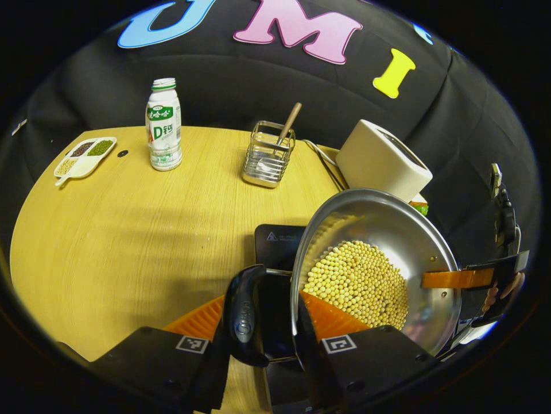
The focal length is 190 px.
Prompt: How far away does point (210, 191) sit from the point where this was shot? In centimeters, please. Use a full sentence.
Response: The z-distance from the camera to point (210, 191) is 30.6 cm.

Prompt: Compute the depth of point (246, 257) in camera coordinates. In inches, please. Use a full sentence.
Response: Along the camera's viewing axis, point (246, 257) is 9.6 in out.

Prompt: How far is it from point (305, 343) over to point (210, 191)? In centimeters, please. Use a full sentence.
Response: The actual distance between point (305, 343) and point (210, 191) is close to 29.2 cm.

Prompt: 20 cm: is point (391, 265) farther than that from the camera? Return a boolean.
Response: true

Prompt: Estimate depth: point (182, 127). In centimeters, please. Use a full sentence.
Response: Point (182, 127) sits 43.4 cm from the camera.

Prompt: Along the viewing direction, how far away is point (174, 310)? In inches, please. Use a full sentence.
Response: Point (174, 310) lies at roughly 6.4 in from the camera.

